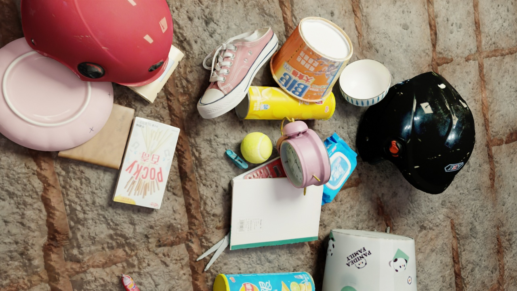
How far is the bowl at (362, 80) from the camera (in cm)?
88.0
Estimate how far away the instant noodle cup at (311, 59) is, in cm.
76.0
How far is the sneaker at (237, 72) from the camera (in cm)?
71.6
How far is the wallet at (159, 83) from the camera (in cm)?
68.3
